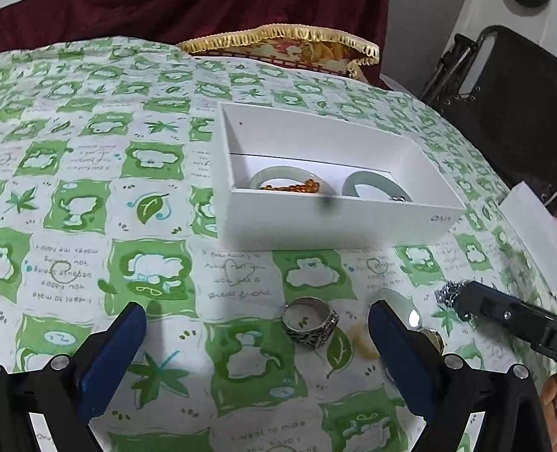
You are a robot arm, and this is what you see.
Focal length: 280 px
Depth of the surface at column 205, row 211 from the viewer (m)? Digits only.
0.166

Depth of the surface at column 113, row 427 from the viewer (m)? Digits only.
0.074

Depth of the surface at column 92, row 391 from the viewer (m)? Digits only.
0.056

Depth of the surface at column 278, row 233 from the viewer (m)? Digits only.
0.152

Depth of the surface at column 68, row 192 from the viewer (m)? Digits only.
0.138

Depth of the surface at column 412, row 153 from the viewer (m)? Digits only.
0.238

